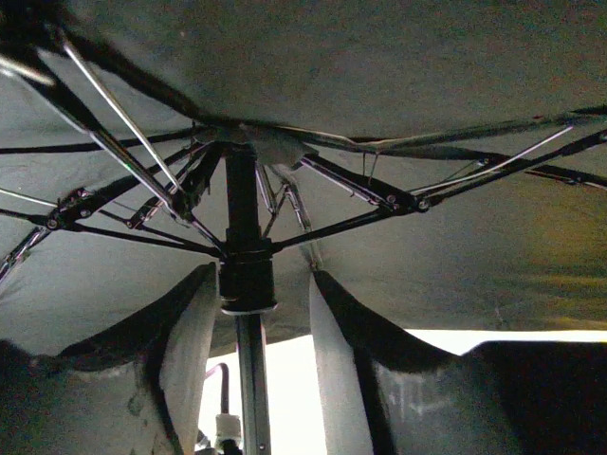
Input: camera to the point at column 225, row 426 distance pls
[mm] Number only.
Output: 246
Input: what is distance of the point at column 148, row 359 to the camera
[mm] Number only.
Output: 67
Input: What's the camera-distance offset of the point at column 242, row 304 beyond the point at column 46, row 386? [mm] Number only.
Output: 95
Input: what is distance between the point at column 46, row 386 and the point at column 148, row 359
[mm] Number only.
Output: 27
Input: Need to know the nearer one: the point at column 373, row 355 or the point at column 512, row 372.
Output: point at column 512, row 372
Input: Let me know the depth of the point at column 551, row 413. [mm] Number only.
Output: 33
